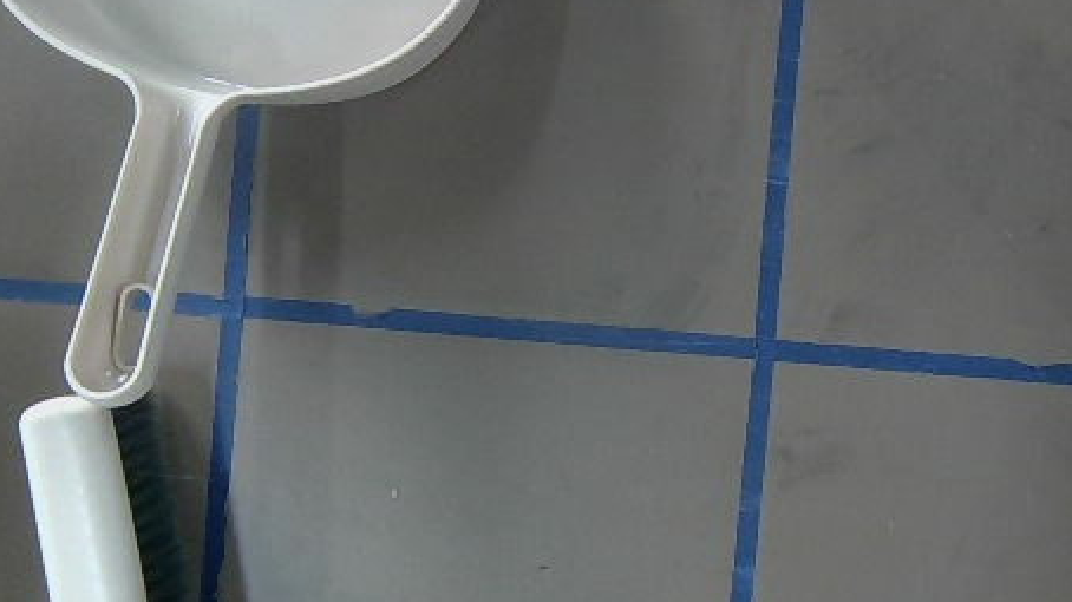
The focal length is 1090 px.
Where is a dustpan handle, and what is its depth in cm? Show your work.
Position in the image: (114, 352)
Edges: (102, 402), (182, 98)
Size in pixels = √((182 − 102)² + (402 − 98)²) = 314 px
True size ≈ 12.7 cm
Distance = focal length × true size ÷ size in pixels = 1090 × 12.7 ÷ 314 = 44.1 cm
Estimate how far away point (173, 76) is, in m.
0.472
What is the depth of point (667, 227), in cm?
50.2
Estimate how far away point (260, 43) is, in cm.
49.8
